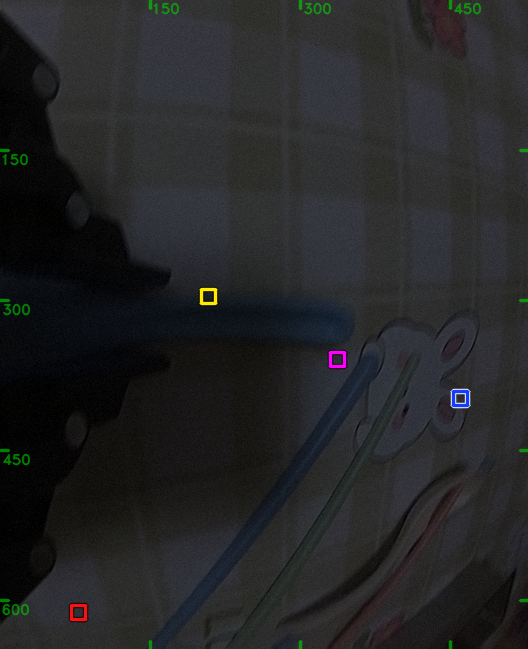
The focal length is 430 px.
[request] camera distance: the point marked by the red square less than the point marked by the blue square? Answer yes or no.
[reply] yes
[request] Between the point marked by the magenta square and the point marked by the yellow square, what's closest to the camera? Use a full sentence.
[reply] Between the point marked by the magenta square and the point marked by the yellow square, the lens is nearest to the point marked by the yellow square.
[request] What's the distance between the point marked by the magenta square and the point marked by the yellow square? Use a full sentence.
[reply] Measured point to point, the point marked by the magenta square and the point marked by the yellow square are 6 cm apart.
